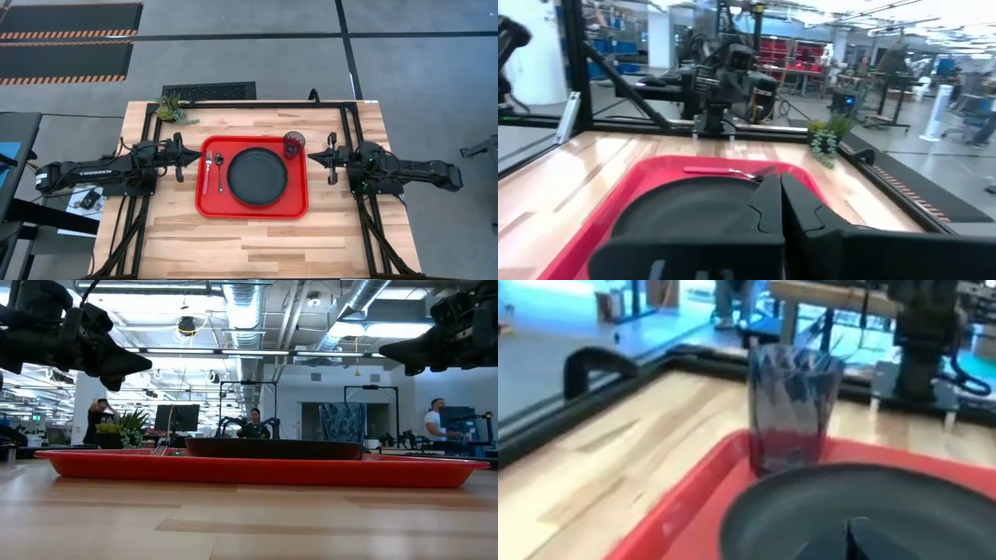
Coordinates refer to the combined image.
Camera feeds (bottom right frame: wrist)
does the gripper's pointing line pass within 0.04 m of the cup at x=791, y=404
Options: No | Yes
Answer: No
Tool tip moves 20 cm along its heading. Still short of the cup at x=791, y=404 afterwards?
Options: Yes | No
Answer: Yes
